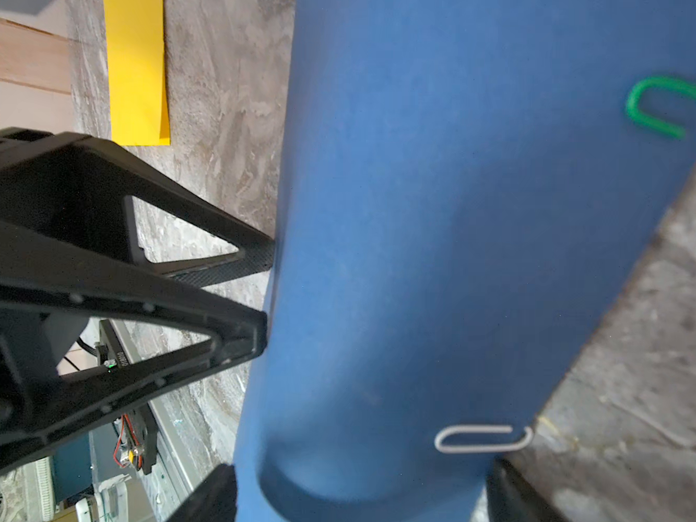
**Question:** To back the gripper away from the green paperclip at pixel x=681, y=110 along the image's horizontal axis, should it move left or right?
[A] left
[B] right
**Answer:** [A] left

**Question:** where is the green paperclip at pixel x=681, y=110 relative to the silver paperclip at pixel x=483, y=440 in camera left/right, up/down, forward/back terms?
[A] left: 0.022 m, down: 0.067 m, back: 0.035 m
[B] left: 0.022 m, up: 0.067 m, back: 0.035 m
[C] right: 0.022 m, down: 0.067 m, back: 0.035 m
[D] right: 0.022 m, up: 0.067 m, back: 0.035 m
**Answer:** [D] right: 0.022 m, up: 0.067 m, back: 0.035 m

